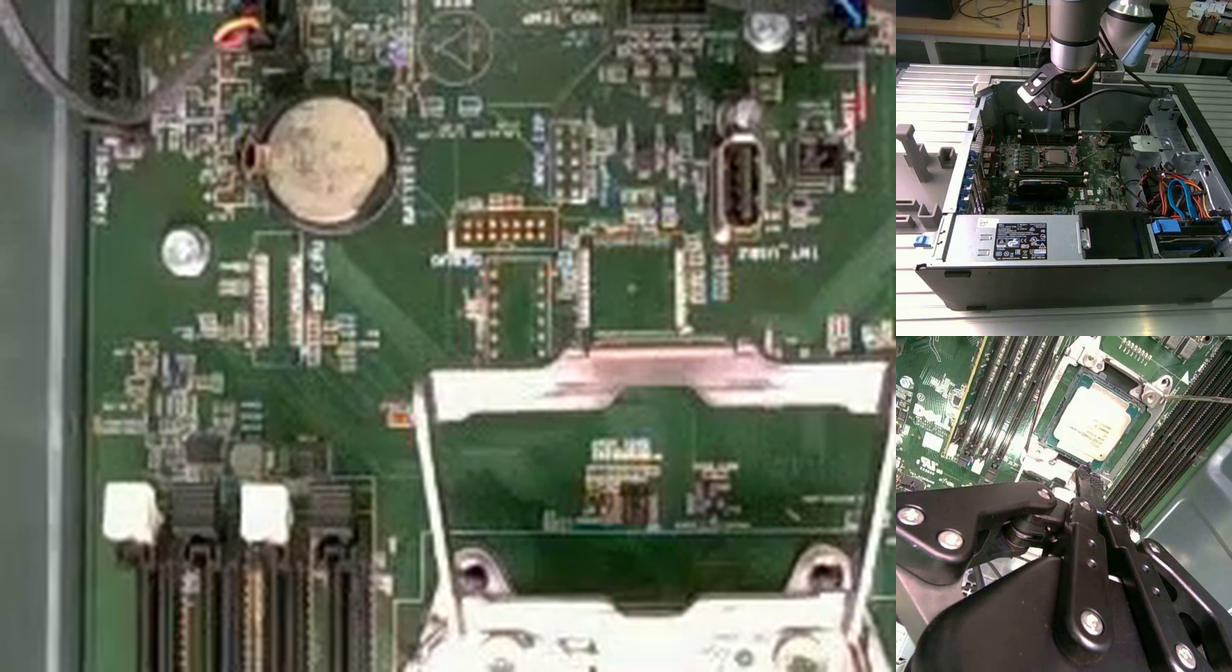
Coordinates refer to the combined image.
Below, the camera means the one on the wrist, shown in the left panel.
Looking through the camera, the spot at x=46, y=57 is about 198 mm away.
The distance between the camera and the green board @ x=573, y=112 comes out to 219 mm.
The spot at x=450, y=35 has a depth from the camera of 222 mm.
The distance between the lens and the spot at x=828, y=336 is 214 mm.
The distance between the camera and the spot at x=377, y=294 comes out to 222 mm.
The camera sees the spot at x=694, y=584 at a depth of 216 mm.
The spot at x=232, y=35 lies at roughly 205 mm from the camera.
